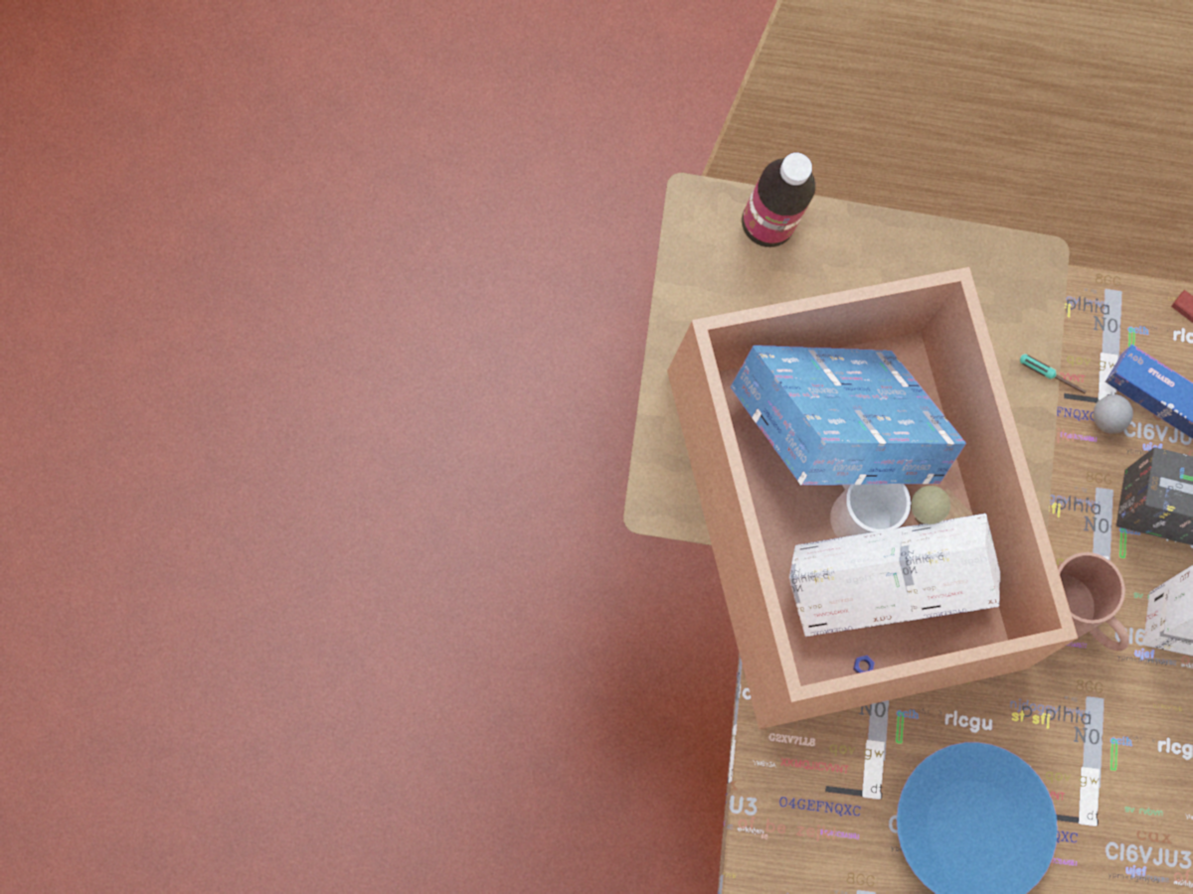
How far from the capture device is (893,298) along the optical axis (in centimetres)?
245.5

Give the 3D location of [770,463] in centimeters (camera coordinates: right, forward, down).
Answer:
(18.8, 254.7, 1.8)

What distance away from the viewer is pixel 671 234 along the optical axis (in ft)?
8.558

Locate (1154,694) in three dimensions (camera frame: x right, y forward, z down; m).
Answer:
(0.597, 2.534, 0.265)

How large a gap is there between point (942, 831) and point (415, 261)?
1.380 m

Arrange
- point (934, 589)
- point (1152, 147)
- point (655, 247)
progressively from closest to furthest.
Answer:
1. point (934, 589)
2. point (1152, 147)
3. point (655, 247)

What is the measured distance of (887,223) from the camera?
8.674ft

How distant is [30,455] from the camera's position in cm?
334.0

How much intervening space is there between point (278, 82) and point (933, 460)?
1.471m

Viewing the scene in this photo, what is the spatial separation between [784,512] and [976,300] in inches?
12.02

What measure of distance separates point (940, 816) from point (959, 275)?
562mm

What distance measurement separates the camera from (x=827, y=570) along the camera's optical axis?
239.9 centimetres

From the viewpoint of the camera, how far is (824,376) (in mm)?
2449

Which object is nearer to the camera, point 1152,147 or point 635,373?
point 1152,147

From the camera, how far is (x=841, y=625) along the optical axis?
242.1 cm

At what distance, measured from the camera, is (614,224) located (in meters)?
3.544

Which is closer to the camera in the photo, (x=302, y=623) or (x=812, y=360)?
(x=812, y=360)
